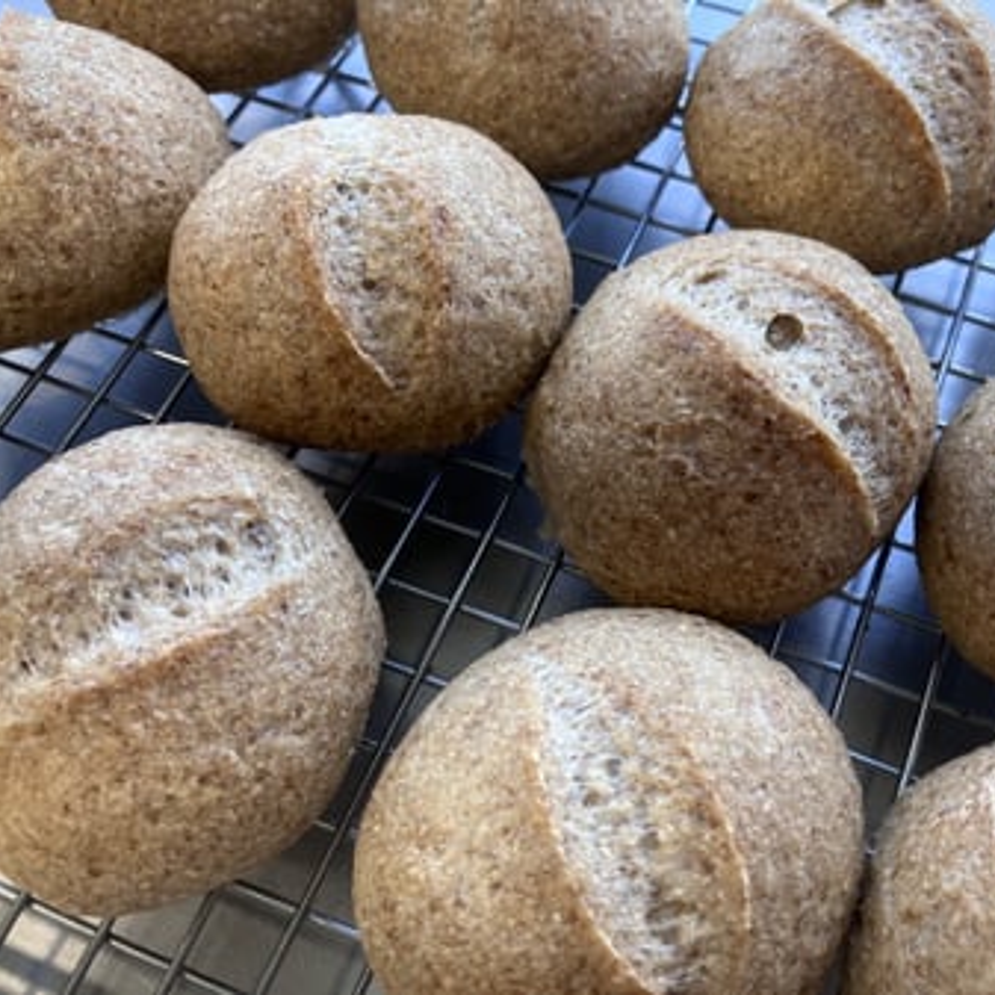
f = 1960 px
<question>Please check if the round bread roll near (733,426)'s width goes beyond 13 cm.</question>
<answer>no</answer>
